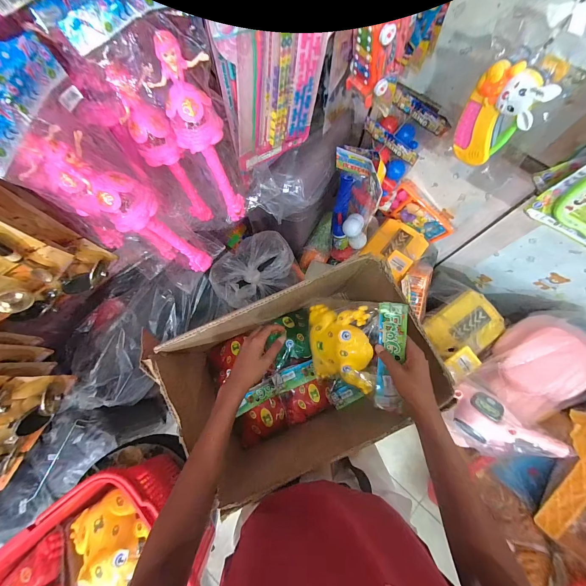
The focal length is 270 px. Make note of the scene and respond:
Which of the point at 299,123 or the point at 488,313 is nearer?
the point at 299,123

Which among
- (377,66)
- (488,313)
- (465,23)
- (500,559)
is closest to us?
(500,559)

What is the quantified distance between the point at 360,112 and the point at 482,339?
0.960m

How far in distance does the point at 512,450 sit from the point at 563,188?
716 millimetres

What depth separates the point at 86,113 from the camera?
40.0 centimetres

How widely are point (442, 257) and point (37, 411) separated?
57.85 inches

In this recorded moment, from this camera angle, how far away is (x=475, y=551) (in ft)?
1.014

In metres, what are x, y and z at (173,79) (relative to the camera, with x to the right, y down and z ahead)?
(-0.165, -0.295, 0.368)

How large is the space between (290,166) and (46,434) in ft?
3.559

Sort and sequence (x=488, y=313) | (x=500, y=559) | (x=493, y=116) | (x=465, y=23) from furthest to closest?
(x=488, y=313)
(x=465, y=23)
(x=493, y=116)
(x=500, y=559)

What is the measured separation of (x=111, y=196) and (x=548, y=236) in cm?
119.4

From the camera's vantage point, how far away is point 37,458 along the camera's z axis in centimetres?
79.8

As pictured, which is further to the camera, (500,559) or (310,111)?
(310,111)

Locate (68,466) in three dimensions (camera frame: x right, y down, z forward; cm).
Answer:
(-67.4, 52.0, 80.0)

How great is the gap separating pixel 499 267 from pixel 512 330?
26.6 cm

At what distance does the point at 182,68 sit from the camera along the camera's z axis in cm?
36.4

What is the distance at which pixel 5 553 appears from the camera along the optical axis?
0.427 metres

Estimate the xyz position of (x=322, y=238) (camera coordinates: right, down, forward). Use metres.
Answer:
(0.128, -0.238, 1.163)

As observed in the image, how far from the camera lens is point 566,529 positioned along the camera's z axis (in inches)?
31.07

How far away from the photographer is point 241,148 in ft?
1.848

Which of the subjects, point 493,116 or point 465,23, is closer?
point 493,116

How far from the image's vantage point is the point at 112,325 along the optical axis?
78.9 cm

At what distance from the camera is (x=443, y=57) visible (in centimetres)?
70.6
